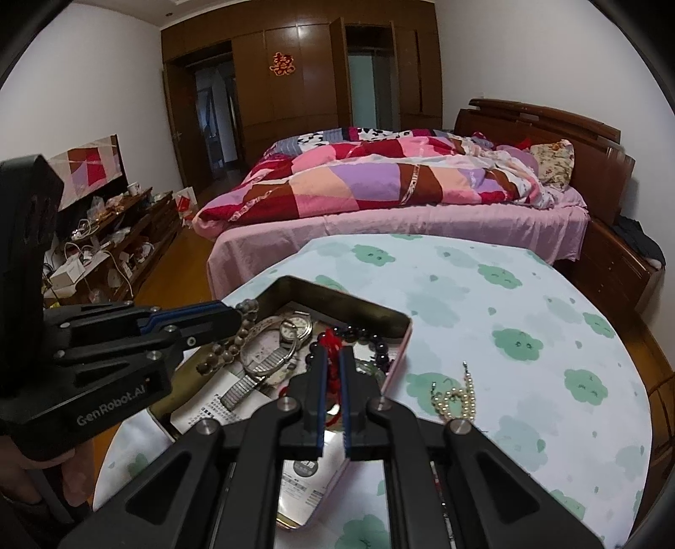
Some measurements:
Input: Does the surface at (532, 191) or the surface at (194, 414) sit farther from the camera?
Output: The surface at (532, 191), by depth.
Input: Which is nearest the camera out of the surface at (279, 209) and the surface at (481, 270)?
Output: That's the surface at (481, 270).
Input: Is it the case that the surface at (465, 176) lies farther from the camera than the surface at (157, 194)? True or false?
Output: False
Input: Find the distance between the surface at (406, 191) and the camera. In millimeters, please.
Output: Roughly 873 millimetres.
